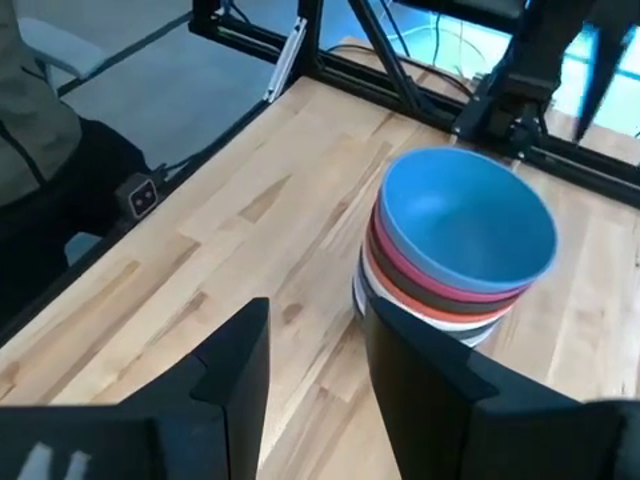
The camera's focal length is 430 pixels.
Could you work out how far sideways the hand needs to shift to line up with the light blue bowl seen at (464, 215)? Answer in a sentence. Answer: The lateral move that lines the hand up with the light blue bowl seen at (464, 215) is 16.7cm to the right.
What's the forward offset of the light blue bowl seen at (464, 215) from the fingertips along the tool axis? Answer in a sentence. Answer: Moving straight along its axis, the tool tip reaches the level of the light blue bowl seen at (464, 215) after 30.6cm.
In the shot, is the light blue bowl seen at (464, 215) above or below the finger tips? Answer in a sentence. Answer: The light blue bowl seen at (464, 215) appears above the finger tips in the shot.
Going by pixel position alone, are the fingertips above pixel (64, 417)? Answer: Yes.
